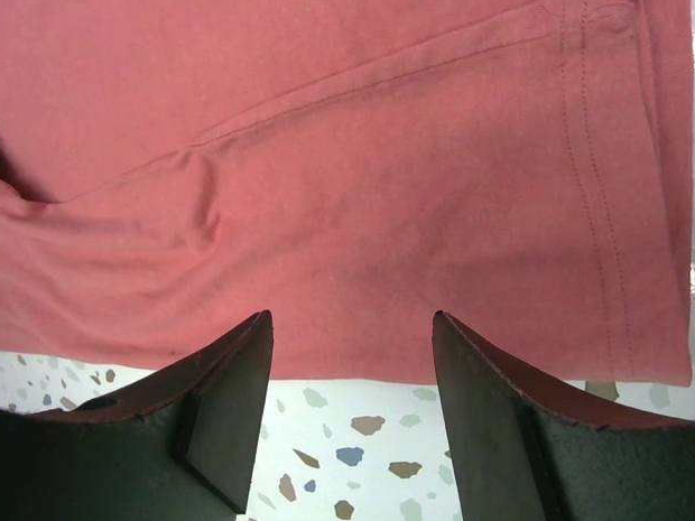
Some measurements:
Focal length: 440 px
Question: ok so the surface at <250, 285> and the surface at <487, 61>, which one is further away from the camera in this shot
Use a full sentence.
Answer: Comparing the surface at <250, 285> with the surface at <487, 61>, the object at greater depth is the surface at <250, 285>.

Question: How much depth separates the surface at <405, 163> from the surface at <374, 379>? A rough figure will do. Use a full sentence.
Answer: Taking the surface at <405, 163> as the reference, the surface at <374, 379> is farther away by 0.04 m.

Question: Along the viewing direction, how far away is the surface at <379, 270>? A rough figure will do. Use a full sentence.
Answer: The surface at <379, 270> lies at roughly 0.21 m from the camera.

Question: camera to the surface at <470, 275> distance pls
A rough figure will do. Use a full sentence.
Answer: The image puts the surface at <470, 275> at a depth of 0.19 m.

